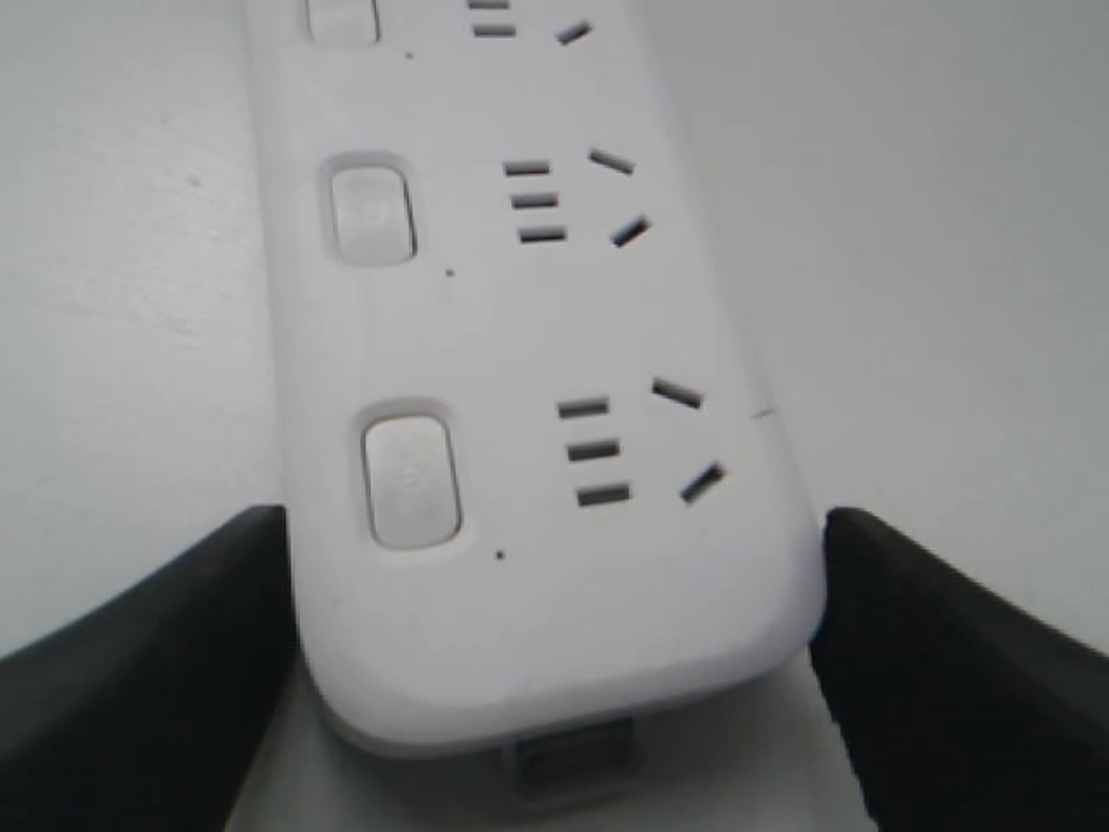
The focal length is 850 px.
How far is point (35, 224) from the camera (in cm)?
15.2
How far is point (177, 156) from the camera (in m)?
0.16
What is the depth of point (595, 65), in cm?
14.8
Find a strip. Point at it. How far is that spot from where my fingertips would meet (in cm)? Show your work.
Where the fingertips would meet: pixel (563, 604), depth ≈ 12.0 cm
Strip: pixel (522, 347), depth ≈ 12.1 cm
Ahead = object depth - fingertip depth = 12.1 - 12.0 = 0.1 cm
Right of the fingertips ≈ -0.6 cm
Down from the fingertips ≈ -3.6 cm
Distance = √(ahead² + right² + down²) = √(0.1² + (-0.6)² + (-3.6)²) = 3.7 cm
